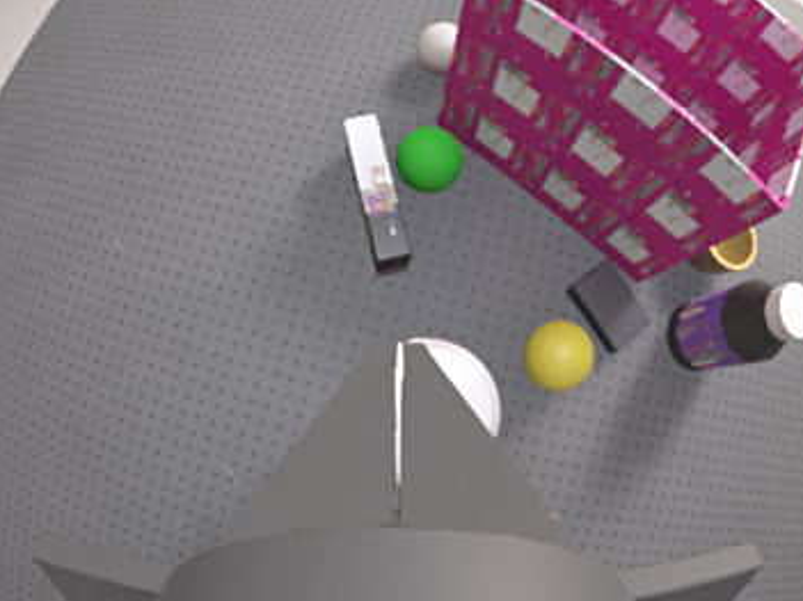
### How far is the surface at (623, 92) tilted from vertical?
About 0°.

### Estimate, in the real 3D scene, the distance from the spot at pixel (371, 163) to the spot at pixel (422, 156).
About 3.0 cm.

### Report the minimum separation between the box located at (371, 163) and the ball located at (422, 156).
About 0.8 cm.

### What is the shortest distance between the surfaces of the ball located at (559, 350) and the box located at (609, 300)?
About 1.7 cm.

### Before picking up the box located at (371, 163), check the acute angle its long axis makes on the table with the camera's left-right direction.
About 76°.

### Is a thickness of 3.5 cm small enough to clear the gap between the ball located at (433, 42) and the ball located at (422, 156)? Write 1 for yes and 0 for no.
1

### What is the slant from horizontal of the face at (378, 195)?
About 0°.

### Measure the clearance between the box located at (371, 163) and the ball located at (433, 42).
About 6.6 cm.

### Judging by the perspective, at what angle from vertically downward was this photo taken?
About 11°.

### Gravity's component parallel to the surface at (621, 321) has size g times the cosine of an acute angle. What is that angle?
About 90°.

